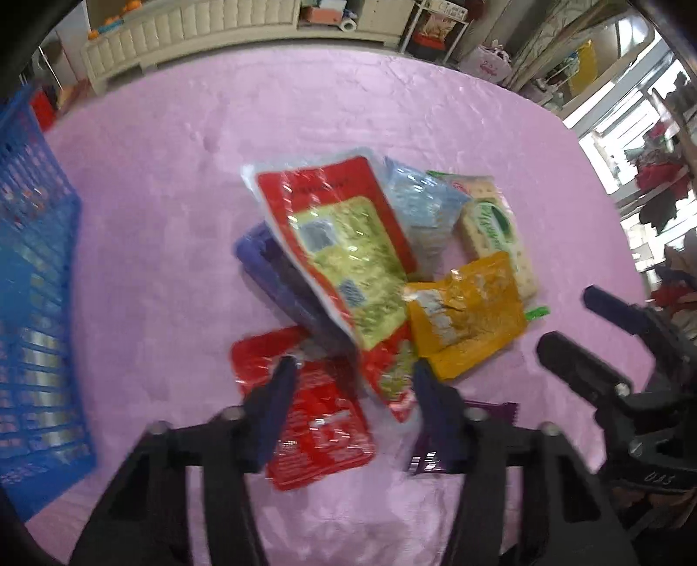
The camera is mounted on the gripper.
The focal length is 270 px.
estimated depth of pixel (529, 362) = 16.9 cm
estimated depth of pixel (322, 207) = 11.9 cm
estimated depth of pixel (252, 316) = 13.5 cm
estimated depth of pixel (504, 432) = 6.5 cm
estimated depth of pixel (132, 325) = 11.5 cm
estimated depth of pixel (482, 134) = 23.0 cm
